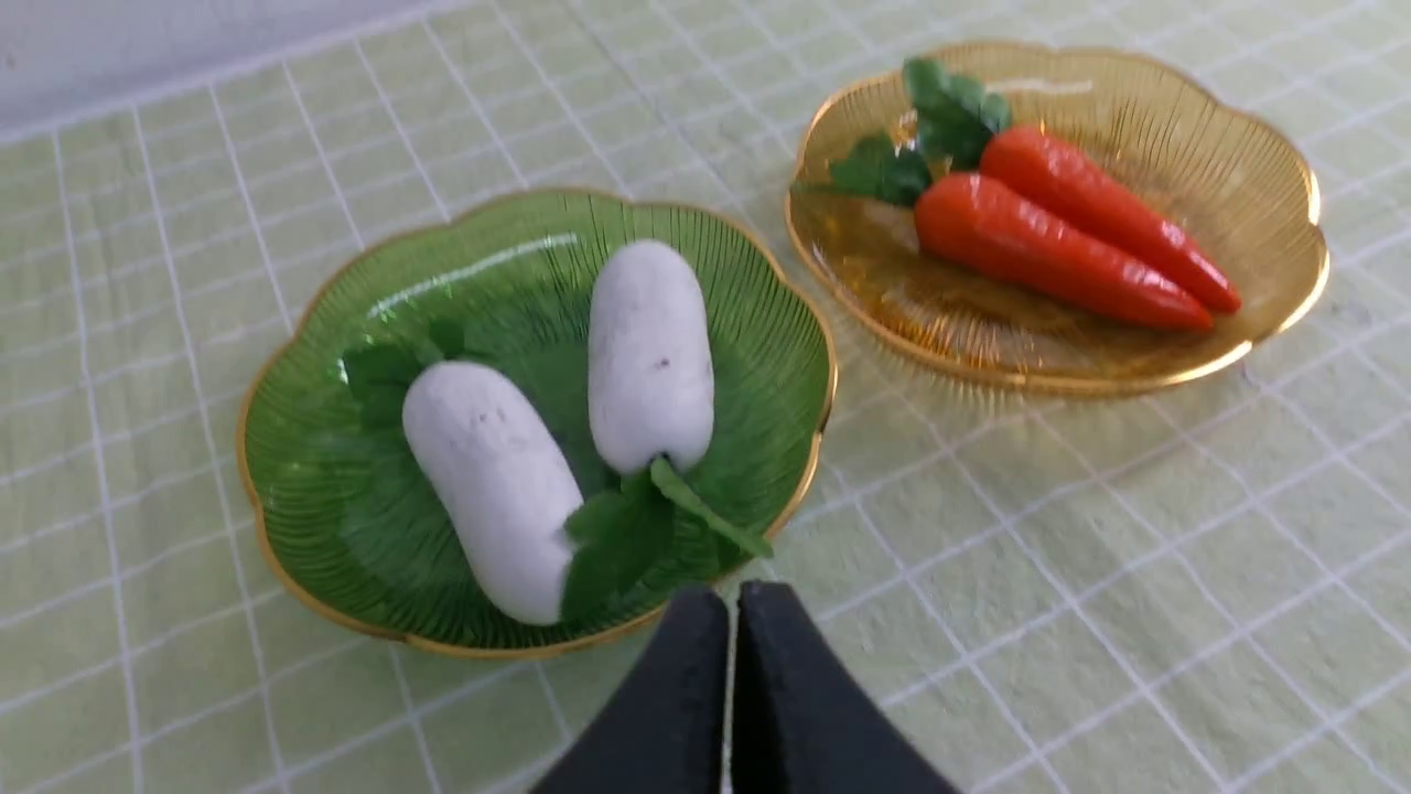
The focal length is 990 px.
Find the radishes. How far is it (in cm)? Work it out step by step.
Location: (497, 484)
Opposite edges: (448, 516), (565, 458)
Size in the image = sqrt((565 - 448)^2 + (516 - 458)^2) = 131 px
Physical size ≈ 4.9 cm
Depth = focal length * physical size / size in the image = 990 * 4.9 / 131 = 37.0 cm
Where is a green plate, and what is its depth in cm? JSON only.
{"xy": [287, 363], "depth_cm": 43.9}
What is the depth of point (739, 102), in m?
0.613
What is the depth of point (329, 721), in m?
0.370
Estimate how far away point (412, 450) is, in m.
0.406
